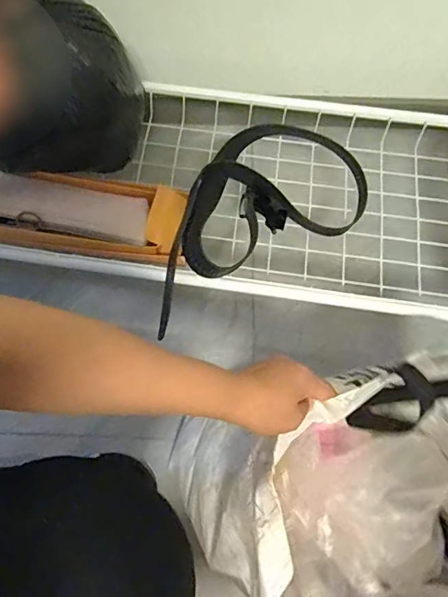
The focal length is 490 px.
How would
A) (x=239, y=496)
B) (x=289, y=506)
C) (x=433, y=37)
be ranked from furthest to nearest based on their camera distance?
1. (x=433, y=37)
2. (x=289, y=506)
3. (x=239, y=496)

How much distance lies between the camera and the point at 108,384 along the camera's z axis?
0.363m

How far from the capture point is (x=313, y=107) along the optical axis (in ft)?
2.332

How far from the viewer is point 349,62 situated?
2.949 feet

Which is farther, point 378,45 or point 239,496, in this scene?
point 378,45

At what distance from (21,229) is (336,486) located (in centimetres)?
47.6

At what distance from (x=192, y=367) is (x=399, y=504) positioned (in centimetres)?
33.2

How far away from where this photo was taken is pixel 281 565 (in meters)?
0.457

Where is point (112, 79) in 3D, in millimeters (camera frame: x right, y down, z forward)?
(-134, -263, 564)

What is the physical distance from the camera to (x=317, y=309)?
80.2 cm

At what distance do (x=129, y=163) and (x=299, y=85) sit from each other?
0.424 metres

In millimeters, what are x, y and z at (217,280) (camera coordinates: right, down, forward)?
(-8, -23, 607)

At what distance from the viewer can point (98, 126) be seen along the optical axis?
0.605 metres

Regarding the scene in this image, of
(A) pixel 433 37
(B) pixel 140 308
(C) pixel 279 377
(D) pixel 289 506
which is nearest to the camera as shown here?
(C) pixel 279 377

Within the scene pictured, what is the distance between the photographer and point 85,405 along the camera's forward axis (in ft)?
1.206

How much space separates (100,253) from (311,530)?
407mm

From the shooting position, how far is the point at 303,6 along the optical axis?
2.621 feet

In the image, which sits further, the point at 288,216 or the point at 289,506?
the point at 288,216

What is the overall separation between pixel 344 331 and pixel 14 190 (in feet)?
1.791

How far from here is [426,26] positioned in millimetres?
861

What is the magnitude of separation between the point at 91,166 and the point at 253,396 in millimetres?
408

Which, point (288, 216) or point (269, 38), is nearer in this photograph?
point (288, 216)

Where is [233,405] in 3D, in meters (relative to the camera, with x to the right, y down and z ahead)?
(0.008, 0.090, 0.421)
